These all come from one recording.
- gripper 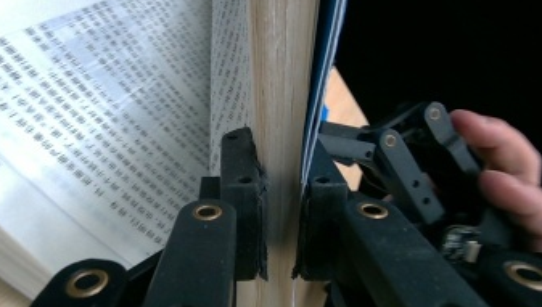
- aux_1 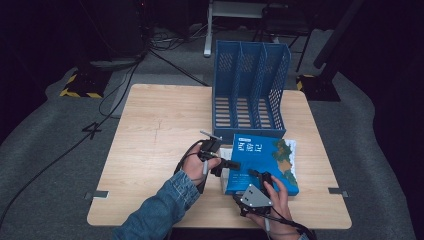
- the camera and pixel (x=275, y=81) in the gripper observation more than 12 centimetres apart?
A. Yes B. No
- B. No
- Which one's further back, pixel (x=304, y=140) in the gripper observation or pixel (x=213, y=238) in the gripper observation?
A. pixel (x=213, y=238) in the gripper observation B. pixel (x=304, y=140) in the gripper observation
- B. pixel (x=304, y=140) in the gripper observation
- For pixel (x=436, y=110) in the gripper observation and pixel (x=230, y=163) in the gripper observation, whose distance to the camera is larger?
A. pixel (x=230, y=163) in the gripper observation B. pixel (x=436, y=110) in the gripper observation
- B. pixel (x=436, y=110) in the gripper observation
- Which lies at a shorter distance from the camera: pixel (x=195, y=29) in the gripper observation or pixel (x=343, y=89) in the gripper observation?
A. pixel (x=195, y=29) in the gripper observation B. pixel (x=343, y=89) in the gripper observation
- A. pixel (x=195, y=29) in the gripper observation
